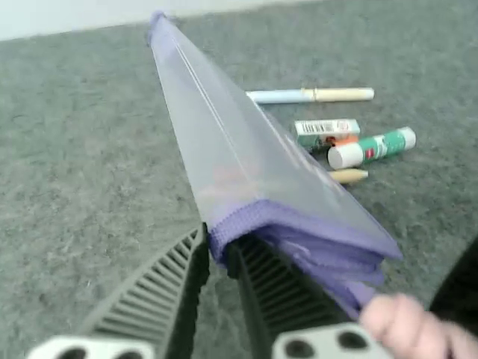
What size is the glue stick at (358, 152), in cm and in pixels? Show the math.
Actual size ≈ 8.3 cm
Opposite edges: (328, 161), (415, 136)
Size in pixels = √((415 - 328)² + (161 - 136)²) = 91 px
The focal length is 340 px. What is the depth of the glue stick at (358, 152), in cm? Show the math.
Distance = focal length · actual size / size in pixels = 340 · 8.3 / 91 = 31.0 cm
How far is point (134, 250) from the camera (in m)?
0.228
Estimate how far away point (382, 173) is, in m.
0.291
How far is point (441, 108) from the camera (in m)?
0.359
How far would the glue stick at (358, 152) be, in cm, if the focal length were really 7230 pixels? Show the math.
Distance = focal length · actual size / size in pixels = 7230 · 8.3 / 91 = 659.4 cm
